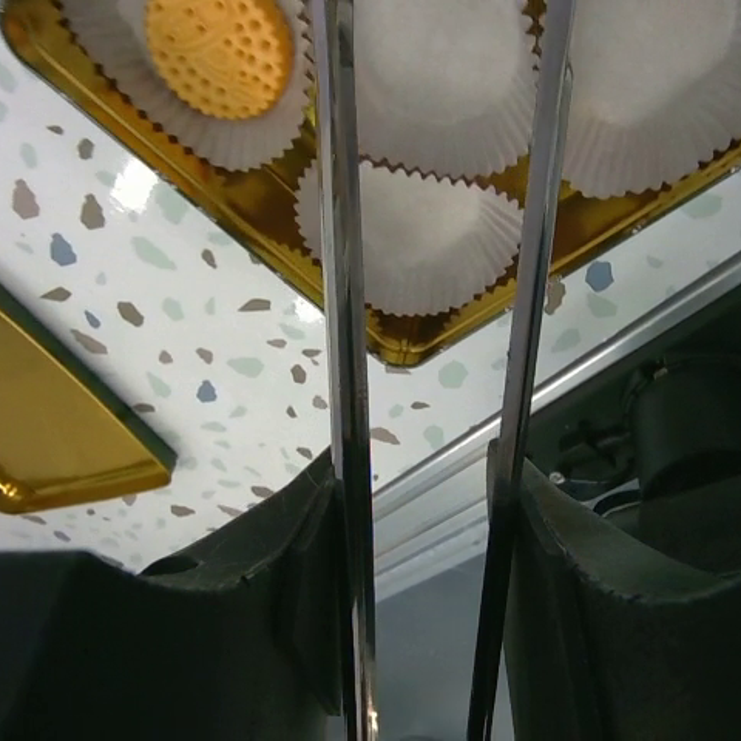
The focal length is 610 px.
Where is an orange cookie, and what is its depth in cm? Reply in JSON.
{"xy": [221, 53], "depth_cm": 20.0}
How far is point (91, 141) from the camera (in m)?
0.247
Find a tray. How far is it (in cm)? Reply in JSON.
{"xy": [252, 204], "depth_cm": 21.8}
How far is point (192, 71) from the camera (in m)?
0.205
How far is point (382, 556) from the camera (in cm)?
45.0
